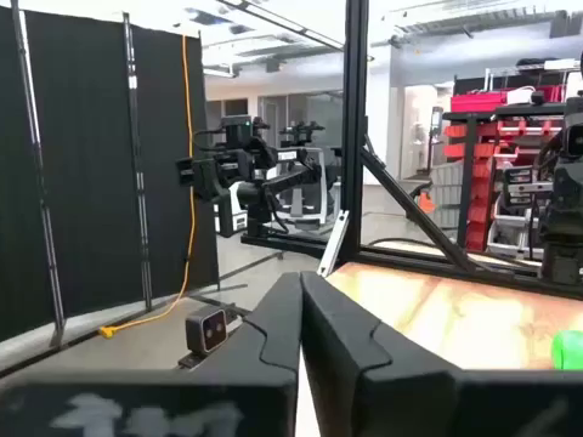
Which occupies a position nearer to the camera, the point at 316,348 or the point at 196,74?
the point at 316,348

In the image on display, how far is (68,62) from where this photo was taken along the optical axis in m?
1.746

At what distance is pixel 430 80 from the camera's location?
454.7cm

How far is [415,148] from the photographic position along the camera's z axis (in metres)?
4.650

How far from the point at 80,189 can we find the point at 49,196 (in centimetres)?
15.1

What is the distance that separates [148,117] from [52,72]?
1.686 ft

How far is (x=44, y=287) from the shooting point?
177.9 centimetres

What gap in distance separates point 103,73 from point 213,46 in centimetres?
315.4

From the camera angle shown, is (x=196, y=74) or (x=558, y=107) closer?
(x=558, y=107)

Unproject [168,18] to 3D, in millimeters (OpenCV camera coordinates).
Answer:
(-1197, -1935, 3717)

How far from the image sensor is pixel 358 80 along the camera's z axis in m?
0.744

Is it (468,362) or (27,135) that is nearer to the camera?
(468,362)

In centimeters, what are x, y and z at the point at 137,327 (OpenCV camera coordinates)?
(-88.9, 62.9, 220.2)

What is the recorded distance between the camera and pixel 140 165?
6.882 ft

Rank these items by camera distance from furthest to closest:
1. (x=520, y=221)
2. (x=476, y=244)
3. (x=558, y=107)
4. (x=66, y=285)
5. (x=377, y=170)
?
(x=476, y=244) → (x=520, y=221) → (x=558, y=107) → (x=66, y=285) → (x=377, y=170)

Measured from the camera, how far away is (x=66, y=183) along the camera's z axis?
71.20 inches

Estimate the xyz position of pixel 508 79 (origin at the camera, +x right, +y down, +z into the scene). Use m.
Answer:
(1.833, -1.182, 3.498)

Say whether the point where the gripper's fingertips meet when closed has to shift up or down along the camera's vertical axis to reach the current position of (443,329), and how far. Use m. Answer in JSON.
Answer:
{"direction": "down", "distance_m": 0.130}

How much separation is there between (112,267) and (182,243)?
469 millimetres

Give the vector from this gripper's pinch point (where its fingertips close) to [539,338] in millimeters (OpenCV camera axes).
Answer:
(313, 133, 415)

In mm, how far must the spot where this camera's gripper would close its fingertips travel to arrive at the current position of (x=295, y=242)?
789

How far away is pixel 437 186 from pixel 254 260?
1.551 m

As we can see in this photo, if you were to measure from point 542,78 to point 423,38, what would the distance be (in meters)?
1.532

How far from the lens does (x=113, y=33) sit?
1.899 meters

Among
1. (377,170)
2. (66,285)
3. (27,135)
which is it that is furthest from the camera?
(66,285)

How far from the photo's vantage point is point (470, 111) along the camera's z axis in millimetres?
2413

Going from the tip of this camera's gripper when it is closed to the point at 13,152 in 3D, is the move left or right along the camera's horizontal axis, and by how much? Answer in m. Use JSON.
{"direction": "left", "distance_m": 1.209}
